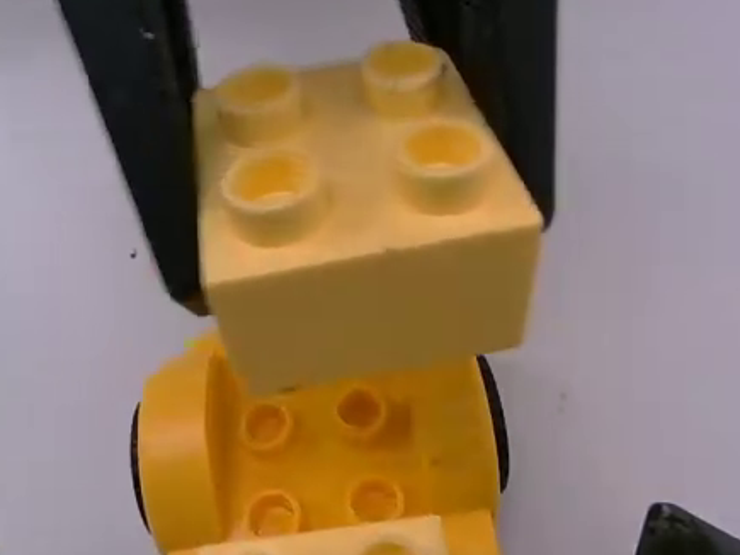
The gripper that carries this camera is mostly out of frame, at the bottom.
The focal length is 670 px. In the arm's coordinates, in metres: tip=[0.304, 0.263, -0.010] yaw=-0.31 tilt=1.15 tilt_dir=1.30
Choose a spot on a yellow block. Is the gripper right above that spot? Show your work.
Yellow block: at (375, 302)
Spot straight below the gripper: (313, 545)
Offset right in the picture: about 0.010 m
Offset up in the picture: about 0.007 m
Picture right, in the arm's axes = (cos(yaw), sin(yaw)) = (cos(-0.31), sin(-0.31)) = (0.952, -0.305)
Picture up, in the arm's axes = (-sin(yaw), cos(yaw)) = (0.305, 0.952)
Move = offset right * picture right + offset up * picture up = 0.010 * (0.952, -0.305) + 0.007 * (0.305, 0.952) = (0.012, 0.004) m
New position = tip + move = (0.304, 0.263) + (0.012, 0.004) = (0.316, 0.267) m
Distance to move = sqrt(0.012^2 + 0.004^2) = 0.013 m
Lined up (within 0.02 m)? 0.013 < 0.02, so yes
